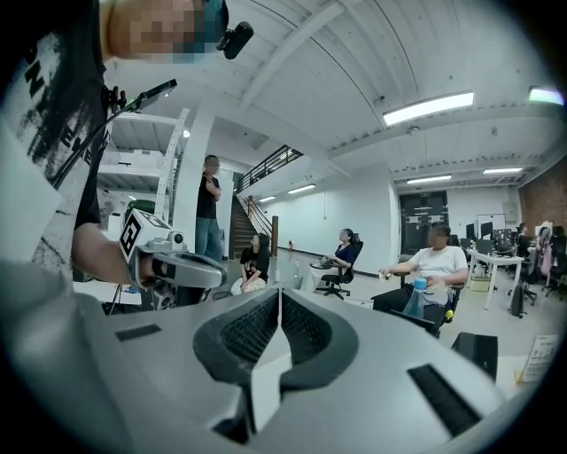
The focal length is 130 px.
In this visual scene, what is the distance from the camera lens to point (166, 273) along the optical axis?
132 mm

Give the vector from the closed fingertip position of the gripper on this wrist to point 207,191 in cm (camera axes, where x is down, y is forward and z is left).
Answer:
(-46.3, 143.1, 93.7)

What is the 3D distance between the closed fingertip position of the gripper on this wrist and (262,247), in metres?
1.737

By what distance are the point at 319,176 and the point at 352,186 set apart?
44.20 inches

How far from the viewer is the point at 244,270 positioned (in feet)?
5.823

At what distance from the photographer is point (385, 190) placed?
2795 mm

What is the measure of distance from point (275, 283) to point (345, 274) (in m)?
1.133

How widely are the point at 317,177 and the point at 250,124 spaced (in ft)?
9.979

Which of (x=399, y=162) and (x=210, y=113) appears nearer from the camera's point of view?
(x=210, y=113)

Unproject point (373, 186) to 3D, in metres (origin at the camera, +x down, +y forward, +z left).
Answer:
(-0.969, 3.045, -2.394)

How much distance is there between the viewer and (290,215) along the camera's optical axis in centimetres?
551.8

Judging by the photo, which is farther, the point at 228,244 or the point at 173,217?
the point at 228,244

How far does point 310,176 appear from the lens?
13.906 feet

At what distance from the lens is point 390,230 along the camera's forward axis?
106.15 inches

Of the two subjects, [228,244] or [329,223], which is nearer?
[228,244]

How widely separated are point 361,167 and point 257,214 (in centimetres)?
382.1

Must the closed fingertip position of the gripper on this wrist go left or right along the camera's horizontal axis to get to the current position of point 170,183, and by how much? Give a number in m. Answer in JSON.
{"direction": "left", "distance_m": 0.966}

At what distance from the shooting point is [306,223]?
490.3cm

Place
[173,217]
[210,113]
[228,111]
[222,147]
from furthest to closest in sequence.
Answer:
[222,147] > [228,111] > [210,113] > [173,217]

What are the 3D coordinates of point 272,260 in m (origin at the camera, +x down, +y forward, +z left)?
(1.056, 3.742, 0.285)

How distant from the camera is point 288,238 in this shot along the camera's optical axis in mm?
5556

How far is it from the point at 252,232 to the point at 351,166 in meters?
3.727

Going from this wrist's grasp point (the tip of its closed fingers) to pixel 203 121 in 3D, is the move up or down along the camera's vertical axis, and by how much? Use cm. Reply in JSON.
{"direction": "up", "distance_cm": 124.5}

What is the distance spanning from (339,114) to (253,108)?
1.325 m

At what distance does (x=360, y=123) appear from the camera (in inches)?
68.72

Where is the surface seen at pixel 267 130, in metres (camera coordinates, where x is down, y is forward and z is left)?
(-1.487, 1.883, 0.230)

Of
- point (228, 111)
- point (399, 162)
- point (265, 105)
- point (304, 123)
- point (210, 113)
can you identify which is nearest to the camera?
point (210, 113)
